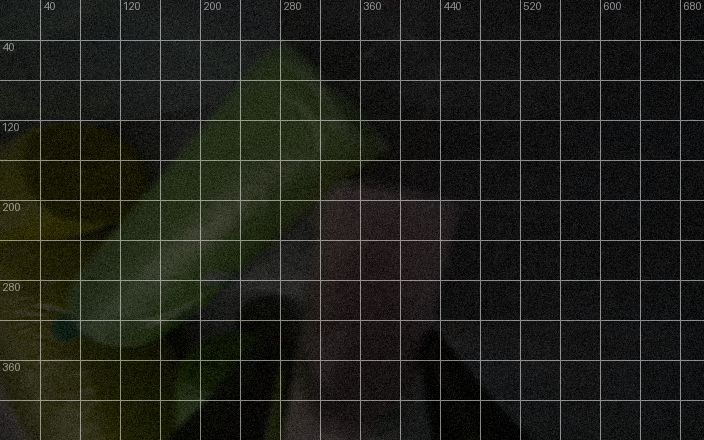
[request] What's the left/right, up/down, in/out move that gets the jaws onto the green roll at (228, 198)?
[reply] 4.4 cm to the left, 5.2 cm up, 2.0 cm forward.
